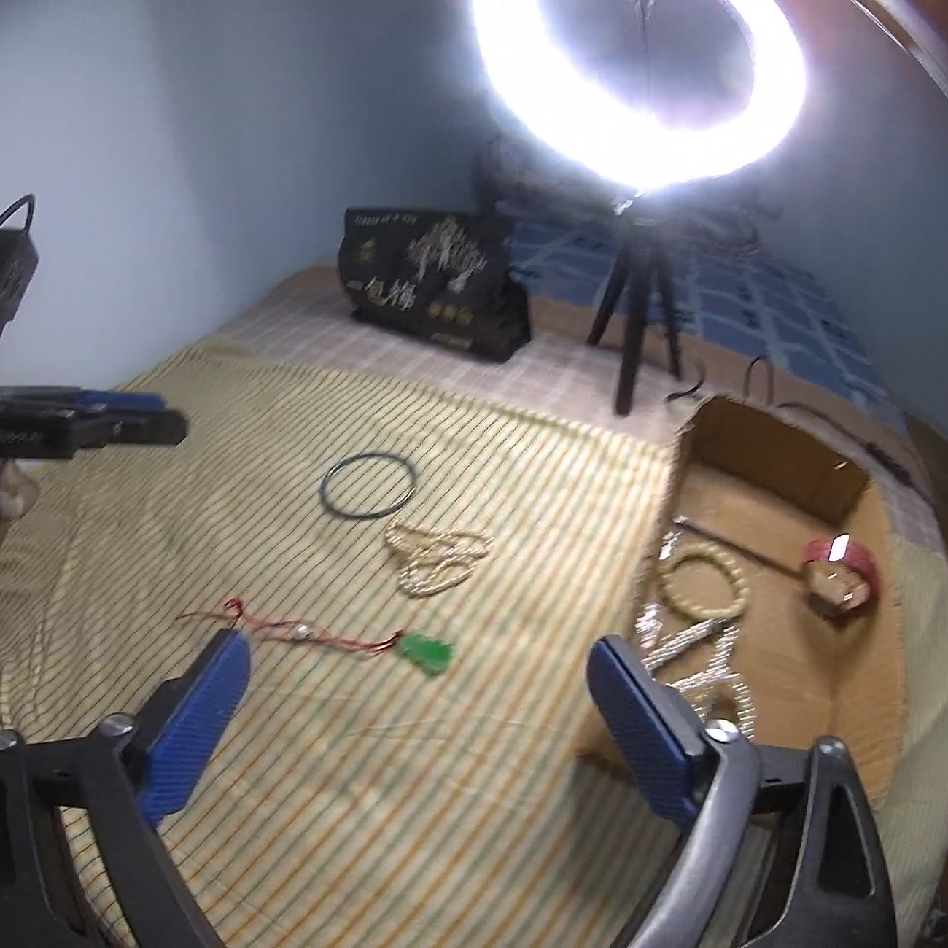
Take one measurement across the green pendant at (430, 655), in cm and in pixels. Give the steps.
Real span ≈ 3.1 cm
Edges: (398, 641), (449, 664)
Span in the image = √((449 − 398)² + (664 − 641)²) = 56 px
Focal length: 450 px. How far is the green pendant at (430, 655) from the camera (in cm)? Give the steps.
Depth = focal length × real span / span in the image = 450 × 3.1 / 56 = 24.9 cm
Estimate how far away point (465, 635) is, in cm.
24.0
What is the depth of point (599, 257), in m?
0.724
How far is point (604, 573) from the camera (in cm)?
25.5
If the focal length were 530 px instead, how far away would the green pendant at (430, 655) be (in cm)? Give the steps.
Depth = focal length × real span / span in the image = 530 × 3.1 / 56 = 29.3 cm
